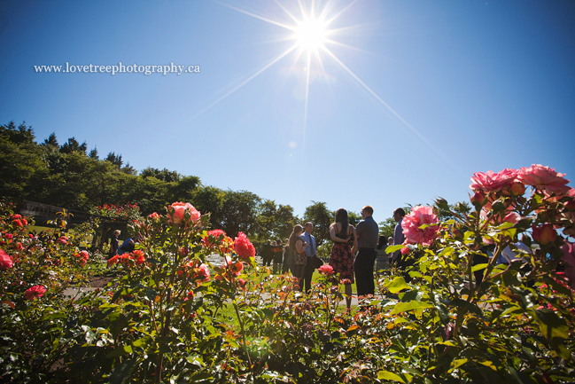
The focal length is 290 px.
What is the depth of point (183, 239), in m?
2.074
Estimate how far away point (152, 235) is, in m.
2.139
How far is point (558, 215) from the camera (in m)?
1.708
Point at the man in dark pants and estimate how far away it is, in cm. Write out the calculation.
Position in the image: (366, 253)
Opposite edges: (363, 295), (368, 206)
Apparent span = √((368 - 363)² + (295 - 206)²) = 89 px
True span ≈ 156.6 cm
Distance = focal length · true span / apparent span = 290 · 156.6 / 89 = 510.3 cm
